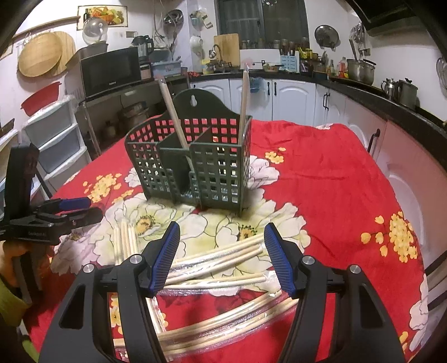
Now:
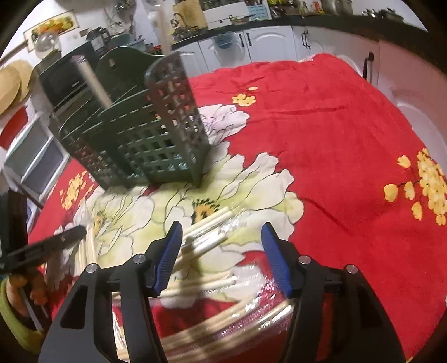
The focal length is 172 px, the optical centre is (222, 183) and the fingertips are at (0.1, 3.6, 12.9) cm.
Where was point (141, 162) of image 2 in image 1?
[201, 188]
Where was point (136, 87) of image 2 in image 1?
[209, 129]
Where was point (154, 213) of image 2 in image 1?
[206, 228]
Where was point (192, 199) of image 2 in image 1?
[238, 224]
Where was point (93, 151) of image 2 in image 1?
[159, 166]
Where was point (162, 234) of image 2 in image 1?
[213, 244]
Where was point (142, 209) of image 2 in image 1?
[195, 223]
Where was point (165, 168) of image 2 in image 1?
[219, 197]
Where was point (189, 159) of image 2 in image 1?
[241, 196]
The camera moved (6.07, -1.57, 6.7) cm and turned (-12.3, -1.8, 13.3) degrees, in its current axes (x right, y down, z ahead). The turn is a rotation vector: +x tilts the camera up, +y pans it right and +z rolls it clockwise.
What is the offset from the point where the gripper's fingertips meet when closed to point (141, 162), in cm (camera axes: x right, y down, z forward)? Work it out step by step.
Same point in image 1: (201, 188)
Lens distortion: too large to triangulate
Depth by eye ≈ 16.4 cm
Right of the camera ≈ -8.4 cm
Down from the camera ≈ -2.2 cm
Offset = (right, down, depth) - fingertips = (-8.4, -2.2, 16.4) - (0.1, 3.6, 12.9) = (-8.5, -5.8, 3.5) cm
Is that point where the fingertips would close? no
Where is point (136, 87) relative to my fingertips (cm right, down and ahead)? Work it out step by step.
Same point in image 1: (209, 129)
Lens distortion: too large to triangulate
Depth by eye ≈ 15.3 cm
Right of the camera ≈ -9.6 cm
Down from the camera ≈ -10.7 cm
Offset = (right, down, depth) - fingertips = (-9.6, -10.7, 15.3) - (0.1, 3.6, 12.9) = (-9.7, -14.3, 2.4) cm
Is that point where the fingertips would close? no
